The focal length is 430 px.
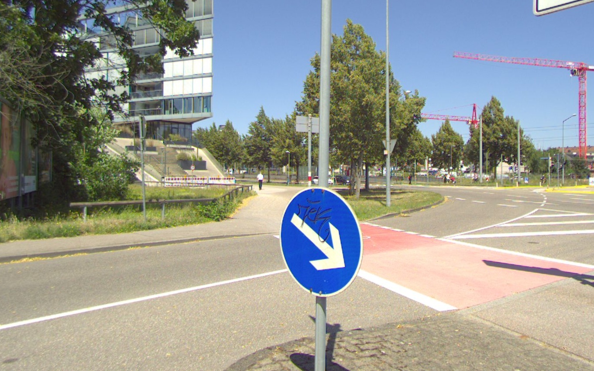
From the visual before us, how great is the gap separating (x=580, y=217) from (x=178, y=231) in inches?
499

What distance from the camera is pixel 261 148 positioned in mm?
73937

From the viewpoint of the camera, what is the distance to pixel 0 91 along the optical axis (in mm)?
12079

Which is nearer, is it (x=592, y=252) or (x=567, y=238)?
(x=592, y=252)

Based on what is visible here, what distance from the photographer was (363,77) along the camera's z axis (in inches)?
994

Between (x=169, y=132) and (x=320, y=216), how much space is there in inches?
2149

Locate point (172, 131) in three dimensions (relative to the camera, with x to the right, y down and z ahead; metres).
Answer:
(-19.15, -8.03, 65.01)

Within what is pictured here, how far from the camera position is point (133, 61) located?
1456 centimetres

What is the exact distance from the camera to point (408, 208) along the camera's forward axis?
18.5 m

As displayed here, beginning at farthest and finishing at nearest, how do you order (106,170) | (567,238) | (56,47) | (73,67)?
(106,170), (56,47), (73,67), (567,238)

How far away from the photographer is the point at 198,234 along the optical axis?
1022 cm

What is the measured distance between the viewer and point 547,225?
12172 millimetres

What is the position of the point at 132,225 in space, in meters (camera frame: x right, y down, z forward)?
(-4.28, 0.98, 11.10)

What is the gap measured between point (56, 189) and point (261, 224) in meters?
12.3

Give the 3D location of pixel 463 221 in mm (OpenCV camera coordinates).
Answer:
(5082, 1062, 13387)

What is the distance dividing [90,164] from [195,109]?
43980 mm

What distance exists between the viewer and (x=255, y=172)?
43910 millimetres

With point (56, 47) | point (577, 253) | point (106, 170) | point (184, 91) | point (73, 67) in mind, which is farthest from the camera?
point (184, 91)

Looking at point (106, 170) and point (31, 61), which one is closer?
point (31, 61)

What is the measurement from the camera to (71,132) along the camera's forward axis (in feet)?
54.4

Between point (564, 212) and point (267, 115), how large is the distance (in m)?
62.2

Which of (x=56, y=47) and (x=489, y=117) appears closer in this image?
(x=56, y=47)

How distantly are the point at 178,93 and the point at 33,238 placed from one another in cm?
6098
